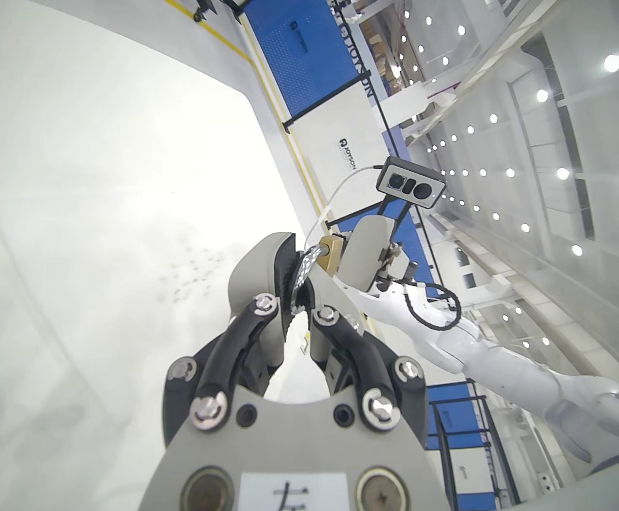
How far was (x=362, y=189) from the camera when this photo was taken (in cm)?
290.2

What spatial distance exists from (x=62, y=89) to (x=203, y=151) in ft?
0.62

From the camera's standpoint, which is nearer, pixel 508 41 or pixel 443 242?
pixel 508 41

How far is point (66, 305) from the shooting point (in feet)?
0.58

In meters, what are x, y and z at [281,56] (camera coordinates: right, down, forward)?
(-0.232, -2.363, 2.644)

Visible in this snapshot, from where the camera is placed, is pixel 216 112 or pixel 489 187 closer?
pixel 216 112

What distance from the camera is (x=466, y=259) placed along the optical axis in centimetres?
791.4

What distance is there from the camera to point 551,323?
5.89 m

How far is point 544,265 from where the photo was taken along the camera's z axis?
278.88 inches

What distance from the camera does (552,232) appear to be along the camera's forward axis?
21.459ft

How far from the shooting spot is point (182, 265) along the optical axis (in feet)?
0.94

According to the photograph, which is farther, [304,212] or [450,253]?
[450,253]

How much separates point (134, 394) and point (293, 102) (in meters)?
3.28

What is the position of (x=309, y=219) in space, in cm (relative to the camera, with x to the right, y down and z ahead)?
(10.0, -44.3, 281.8)

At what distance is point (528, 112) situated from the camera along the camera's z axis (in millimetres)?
6065

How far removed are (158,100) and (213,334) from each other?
0.34 meters

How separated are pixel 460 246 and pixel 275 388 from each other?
31.486 ft

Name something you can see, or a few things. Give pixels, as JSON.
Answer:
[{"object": "lock", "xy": [331, 254]}, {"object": "key", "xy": [304, 273]}]
